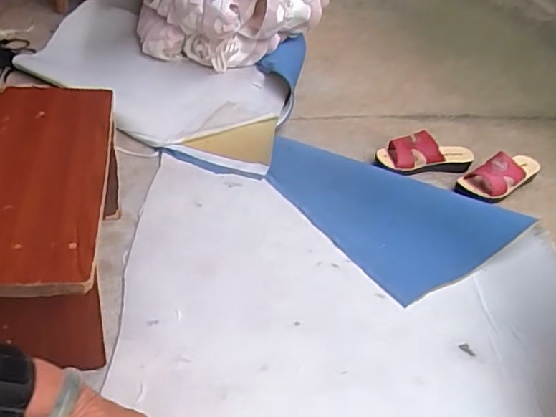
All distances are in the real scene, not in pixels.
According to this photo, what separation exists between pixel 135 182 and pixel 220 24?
0.491 metres

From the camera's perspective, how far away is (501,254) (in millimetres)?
992

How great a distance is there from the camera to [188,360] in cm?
80.8

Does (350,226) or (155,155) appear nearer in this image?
(350,226)

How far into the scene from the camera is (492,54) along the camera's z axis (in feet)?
5.378

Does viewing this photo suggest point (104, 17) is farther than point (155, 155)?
Yes

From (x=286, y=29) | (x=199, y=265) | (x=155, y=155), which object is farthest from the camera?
(x=286, y=29)

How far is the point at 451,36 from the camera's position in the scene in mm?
1735

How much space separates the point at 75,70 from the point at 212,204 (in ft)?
2.173

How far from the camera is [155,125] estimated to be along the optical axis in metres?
1.263

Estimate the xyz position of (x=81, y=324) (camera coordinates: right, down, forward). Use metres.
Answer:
(-0.271, 0.159, 0.723)

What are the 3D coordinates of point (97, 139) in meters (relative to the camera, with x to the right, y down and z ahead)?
(-0.268, -0.103, 0.780)

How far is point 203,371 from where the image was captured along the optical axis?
79.8 cm

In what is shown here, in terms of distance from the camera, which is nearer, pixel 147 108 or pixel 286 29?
pixel 147 108

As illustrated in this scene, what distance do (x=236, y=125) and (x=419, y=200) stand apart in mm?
450

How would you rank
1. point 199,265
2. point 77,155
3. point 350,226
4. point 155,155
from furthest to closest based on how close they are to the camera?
1. point 155,155
2. point 350,226
3. point 199,265
4. point 77,155

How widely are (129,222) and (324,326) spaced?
432 mm

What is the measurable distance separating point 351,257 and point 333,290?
0.366ft

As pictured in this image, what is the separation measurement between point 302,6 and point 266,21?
0.505ft

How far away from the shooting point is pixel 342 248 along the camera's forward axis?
104.0cm

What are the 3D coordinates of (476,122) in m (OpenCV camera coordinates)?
(0.512, -0.223, 1.425)

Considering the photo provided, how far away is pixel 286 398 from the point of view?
2.556 feet

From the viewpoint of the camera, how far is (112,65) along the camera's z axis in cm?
147.0
